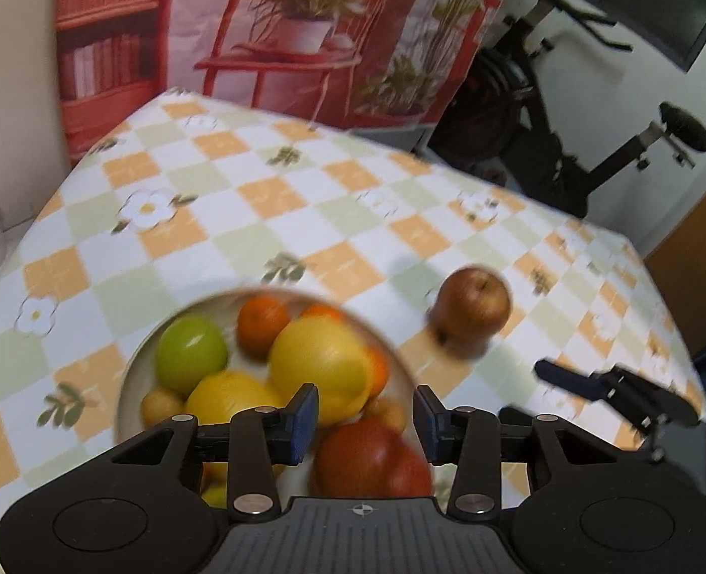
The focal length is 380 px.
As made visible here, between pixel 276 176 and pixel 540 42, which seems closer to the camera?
pixel 276 176

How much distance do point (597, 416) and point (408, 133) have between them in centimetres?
119.4

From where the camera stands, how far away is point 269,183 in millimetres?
375

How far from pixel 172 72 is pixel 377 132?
734 mm

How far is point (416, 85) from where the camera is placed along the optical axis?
109.1cm

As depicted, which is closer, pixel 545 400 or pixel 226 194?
pixel 545 400

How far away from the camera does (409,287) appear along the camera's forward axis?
0.34m

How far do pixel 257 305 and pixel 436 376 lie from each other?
0.15 meters

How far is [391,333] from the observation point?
30.1cm

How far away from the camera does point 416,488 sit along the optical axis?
5.92 inches

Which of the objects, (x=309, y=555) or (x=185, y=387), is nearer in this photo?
(x=309, y=555)

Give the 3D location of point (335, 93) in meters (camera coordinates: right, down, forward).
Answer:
(-0.050, -0.524, 0.928)

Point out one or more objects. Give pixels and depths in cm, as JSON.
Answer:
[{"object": "bowl", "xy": [135, 367], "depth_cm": 19.5}, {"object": "red apple", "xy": [371, 460], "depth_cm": 15.5}]

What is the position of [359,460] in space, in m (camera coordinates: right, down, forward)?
(0.003, 0.077, 0.156)

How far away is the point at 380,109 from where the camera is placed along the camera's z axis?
1.09 m

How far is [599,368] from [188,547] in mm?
433

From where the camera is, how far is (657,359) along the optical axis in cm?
40.1

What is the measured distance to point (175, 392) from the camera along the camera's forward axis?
0.19 metres
